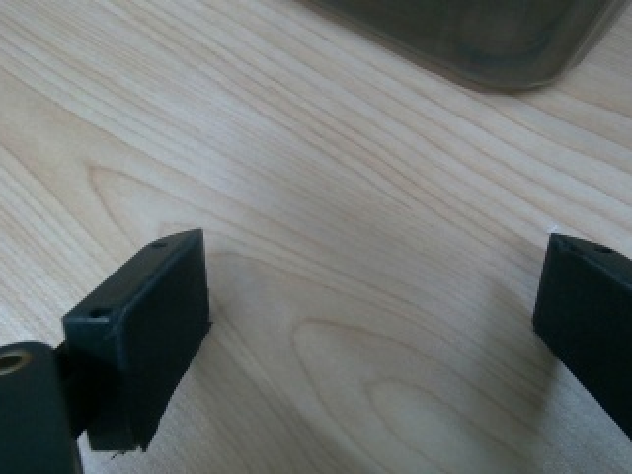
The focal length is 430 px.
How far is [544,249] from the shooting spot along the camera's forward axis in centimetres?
10.9

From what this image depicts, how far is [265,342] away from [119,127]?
8.2 centimetres

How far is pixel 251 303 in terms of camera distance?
10.5 cm

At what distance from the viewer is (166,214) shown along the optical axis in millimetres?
117

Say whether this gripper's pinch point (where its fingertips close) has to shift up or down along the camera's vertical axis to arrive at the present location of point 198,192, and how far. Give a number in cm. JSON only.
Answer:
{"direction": "up", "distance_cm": 2.1}

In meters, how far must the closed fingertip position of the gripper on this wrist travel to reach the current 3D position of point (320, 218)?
0.018

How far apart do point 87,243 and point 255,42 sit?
87 millimetres

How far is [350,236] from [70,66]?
0.371 ft

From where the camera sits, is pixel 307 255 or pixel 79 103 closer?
pixel 307 255

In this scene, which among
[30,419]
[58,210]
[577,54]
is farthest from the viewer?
[577,54]

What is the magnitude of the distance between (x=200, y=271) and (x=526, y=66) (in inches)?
4.61

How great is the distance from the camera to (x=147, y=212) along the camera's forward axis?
4.63 inches

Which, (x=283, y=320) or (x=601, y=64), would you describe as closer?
(x=283, y=320)

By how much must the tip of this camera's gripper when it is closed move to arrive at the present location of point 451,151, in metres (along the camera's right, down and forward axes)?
(0.027, -0.034, 0.012)

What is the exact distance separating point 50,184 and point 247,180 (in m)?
0.056

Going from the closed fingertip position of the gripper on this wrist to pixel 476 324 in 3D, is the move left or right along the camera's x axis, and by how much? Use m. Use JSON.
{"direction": "right", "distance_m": 0.026}

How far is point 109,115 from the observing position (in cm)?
13.4

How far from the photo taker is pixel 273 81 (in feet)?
0.457

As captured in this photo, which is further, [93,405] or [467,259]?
[467,259]

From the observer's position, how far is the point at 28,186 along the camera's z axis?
0.402 ft

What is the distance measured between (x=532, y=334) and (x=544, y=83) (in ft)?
0.275

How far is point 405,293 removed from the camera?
0.343 ft

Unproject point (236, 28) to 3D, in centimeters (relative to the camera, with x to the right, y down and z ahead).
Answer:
(-2.8, -7.4, 15.2)

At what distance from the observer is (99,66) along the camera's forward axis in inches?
5.72

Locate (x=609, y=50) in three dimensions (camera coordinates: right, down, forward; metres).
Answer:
(0.101, -0.064, 0.144)

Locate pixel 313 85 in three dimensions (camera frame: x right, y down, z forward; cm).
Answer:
(-0.1, -4.9, 13.8)

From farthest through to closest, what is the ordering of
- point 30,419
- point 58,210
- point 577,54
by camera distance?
point 577,54
point 58,210
point 30,419
